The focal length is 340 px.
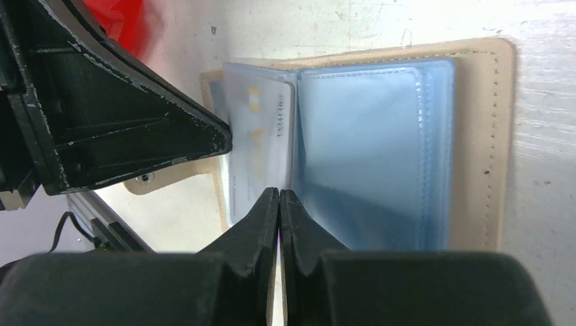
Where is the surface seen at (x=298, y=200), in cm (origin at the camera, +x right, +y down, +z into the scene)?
(0.4, 1.4, 12.6)

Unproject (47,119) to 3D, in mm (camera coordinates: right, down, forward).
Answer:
(-99, -18, 138)

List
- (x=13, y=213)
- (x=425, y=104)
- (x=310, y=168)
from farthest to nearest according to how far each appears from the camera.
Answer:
1. (x=13, y=213)
2. (x=310, y=168)
3. (x=425, y=104)

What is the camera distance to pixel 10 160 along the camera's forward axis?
0.449 feet

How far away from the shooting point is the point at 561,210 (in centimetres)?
9.4

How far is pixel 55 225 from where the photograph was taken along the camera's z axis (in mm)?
685

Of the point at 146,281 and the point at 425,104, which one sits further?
the point at 425,104

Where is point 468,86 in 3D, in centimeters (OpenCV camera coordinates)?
(5.3, -2.3, 10.0)

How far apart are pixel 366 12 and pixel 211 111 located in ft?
0.36

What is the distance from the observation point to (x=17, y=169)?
140mm

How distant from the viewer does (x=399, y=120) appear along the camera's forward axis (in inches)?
4.17

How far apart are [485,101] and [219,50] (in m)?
0.14

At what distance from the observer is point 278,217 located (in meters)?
0.11

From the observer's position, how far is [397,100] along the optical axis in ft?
0.34

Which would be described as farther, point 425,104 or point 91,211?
point 91,211

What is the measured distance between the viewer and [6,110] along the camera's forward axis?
135 millimetres

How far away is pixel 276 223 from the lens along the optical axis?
0.11 metres

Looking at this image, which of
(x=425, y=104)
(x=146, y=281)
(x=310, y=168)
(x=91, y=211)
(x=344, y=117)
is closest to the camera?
(x=146, y=281)

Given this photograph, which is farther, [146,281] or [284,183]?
[284,183]

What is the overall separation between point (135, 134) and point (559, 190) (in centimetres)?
16.5

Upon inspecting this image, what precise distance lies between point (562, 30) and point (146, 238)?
395 millimetres

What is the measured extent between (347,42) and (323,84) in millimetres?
18

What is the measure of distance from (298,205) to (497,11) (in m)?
0.08
